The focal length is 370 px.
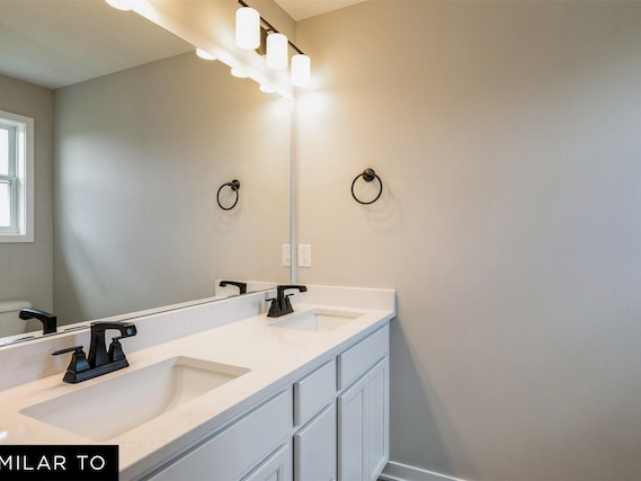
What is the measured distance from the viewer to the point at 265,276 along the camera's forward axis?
6.69 feet

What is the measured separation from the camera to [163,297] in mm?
1412

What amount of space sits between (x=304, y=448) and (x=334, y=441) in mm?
231

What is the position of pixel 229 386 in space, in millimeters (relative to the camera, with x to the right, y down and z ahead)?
(-228, 366, 934)

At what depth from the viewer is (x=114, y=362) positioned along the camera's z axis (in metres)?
1.07

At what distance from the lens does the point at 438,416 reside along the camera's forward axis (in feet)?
5.97

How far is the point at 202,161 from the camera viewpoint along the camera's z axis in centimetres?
165

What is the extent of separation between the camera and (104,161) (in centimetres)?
122

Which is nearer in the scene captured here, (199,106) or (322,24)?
(199,106)

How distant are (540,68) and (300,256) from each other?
4.79 ft

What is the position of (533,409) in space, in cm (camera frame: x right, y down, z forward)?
(94, 75, 165)

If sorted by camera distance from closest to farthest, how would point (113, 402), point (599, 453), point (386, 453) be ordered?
point (113, 402), point (599, 453), point (386, 453)

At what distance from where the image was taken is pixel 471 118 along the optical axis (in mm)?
1747

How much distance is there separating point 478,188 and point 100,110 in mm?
1545

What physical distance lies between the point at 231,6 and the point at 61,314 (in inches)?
56.4

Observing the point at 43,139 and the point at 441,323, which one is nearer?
the point at 43,139

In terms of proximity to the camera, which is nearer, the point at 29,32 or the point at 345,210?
the point at 29,32

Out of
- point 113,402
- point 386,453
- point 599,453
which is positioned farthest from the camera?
point 386,453

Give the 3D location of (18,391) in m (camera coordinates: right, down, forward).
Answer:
(-0.74, 0.37, 0.92)

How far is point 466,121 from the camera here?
1.76 metres

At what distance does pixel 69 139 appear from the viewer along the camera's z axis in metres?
1.13

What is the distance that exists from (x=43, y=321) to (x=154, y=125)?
761 mm

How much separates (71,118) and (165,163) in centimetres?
35
